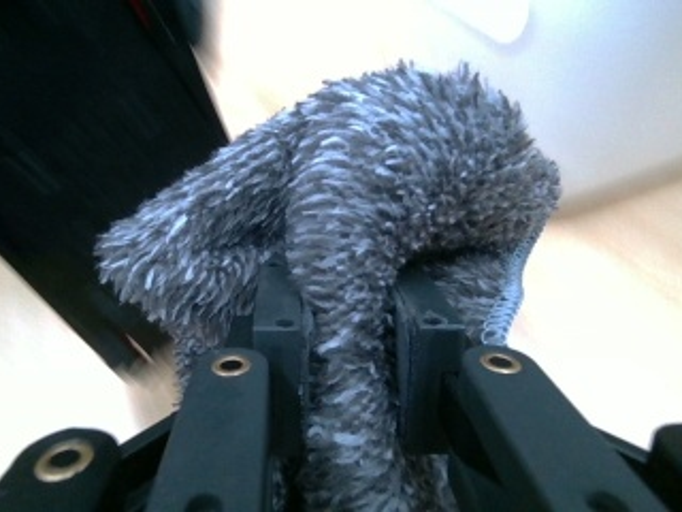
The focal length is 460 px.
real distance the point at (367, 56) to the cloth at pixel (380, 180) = 0.322m.
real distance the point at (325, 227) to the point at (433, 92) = 0.033m.
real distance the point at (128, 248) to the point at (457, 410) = 0.067m.
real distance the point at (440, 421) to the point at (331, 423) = 0.018m.
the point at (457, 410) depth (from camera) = 0.071m.
